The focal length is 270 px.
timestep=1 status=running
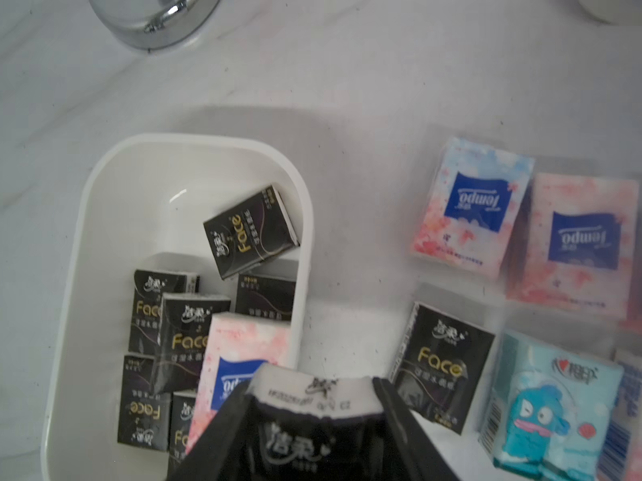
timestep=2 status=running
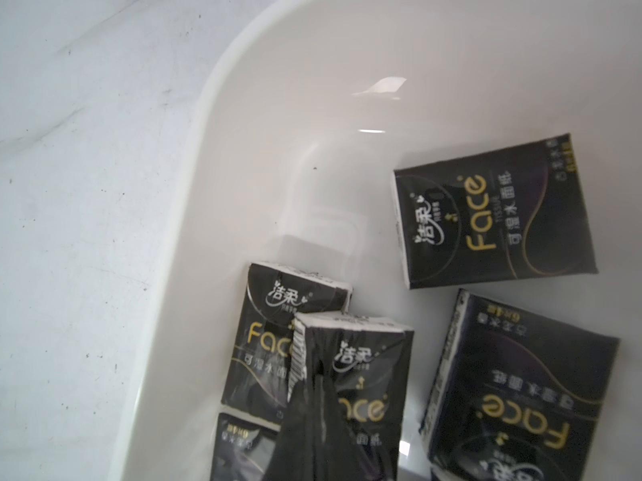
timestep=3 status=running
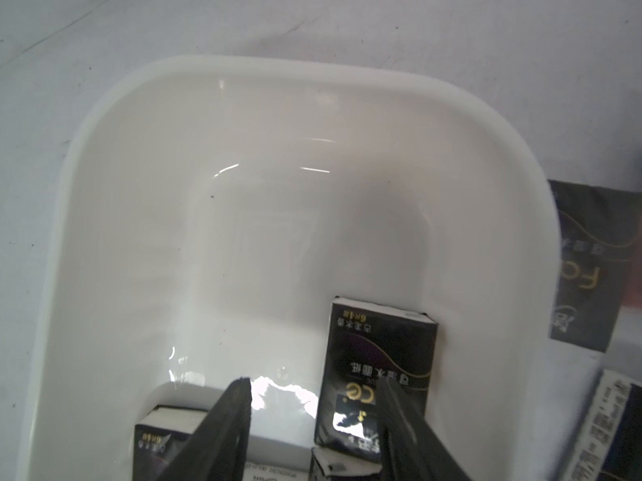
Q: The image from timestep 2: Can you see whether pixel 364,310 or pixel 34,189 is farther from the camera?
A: pixel 34,189
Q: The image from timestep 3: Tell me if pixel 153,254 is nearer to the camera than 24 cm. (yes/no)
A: Yes
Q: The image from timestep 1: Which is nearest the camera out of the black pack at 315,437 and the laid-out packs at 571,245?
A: black pack
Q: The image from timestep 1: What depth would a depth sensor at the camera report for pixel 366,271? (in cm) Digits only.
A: 20.6
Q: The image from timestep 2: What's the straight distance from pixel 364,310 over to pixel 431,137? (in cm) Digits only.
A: 8.2
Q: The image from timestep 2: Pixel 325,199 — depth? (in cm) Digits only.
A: 13.7
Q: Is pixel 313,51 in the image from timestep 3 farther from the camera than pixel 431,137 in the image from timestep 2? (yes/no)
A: Yes
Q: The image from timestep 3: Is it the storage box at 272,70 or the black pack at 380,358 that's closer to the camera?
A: storage box
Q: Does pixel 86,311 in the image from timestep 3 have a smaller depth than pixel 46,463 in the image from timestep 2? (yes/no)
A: Yes
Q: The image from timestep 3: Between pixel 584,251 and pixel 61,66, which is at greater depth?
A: pixel 61,66
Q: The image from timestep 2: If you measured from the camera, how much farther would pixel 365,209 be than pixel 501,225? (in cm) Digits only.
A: 3.4
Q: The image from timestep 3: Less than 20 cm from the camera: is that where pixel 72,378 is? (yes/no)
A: Yes
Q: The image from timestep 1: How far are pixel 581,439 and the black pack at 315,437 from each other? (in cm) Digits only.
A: 17.8
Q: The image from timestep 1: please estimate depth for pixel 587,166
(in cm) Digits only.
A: 18.5
